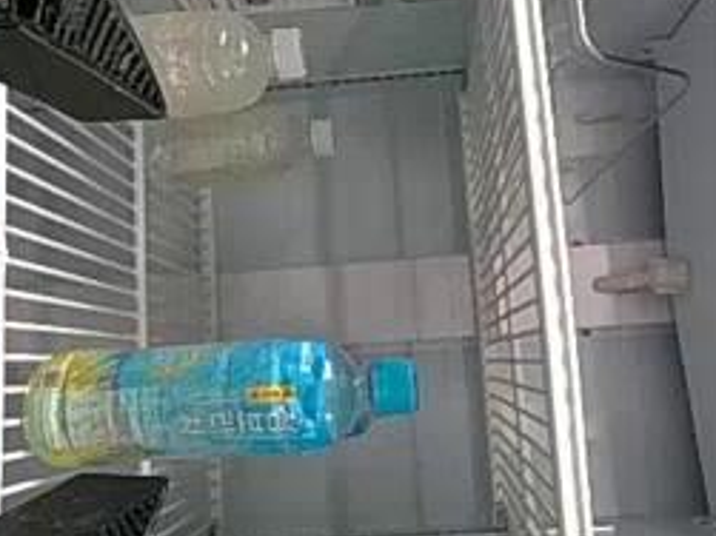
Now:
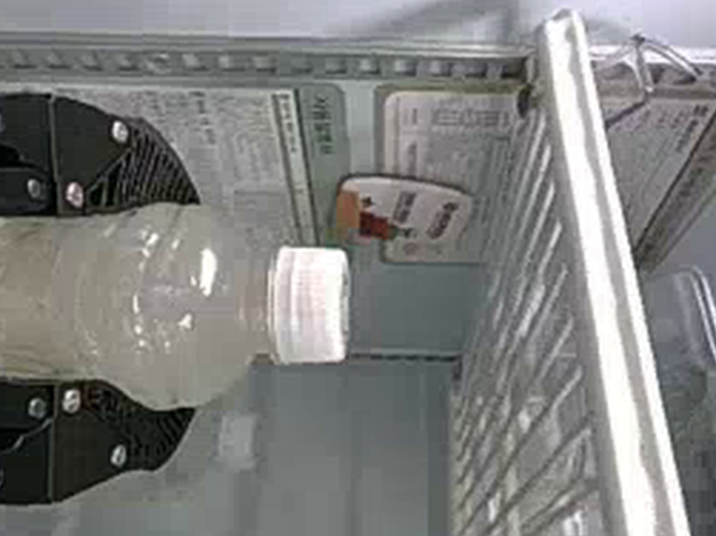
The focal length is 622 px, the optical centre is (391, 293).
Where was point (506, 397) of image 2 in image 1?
[492, 87]
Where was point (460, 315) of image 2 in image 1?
[463, 35]
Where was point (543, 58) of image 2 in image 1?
out of view
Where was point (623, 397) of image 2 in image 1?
[526, 63]
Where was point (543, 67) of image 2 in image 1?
out of view
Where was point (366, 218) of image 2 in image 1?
out of view
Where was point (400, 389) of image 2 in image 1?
[423, 100]
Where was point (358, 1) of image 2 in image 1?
out of view
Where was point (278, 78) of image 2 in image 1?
out of view
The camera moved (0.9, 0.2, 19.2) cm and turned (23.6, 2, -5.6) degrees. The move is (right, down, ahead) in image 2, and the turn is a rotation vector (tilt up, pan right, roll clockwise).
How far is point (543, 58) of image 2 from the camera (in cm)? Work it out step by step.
Same point in image 1: out of view, so can't triangulate
Estimated depth ≈ 19.6 cm
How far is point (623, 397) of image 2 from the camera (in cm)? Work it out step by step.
Same point in image 1: (526, 63)
Lens distortion: small
Corrected for the turn = (526, 63) rotated by (-23.6, -2, 5.6) degrees = (504, 341)
Parallax in x = 504 − 623 = -119 px
Pixels from centre = 504 − 391 = 113 px
Depth = (focal length × move right − pixels from centre × move ahead) / parallax = (622 × 0.9 − 113 × 19.2) / (-119) = (559.8 − 2169.6) / (-119) = -1609.8 / (-119) = 13.5 cm
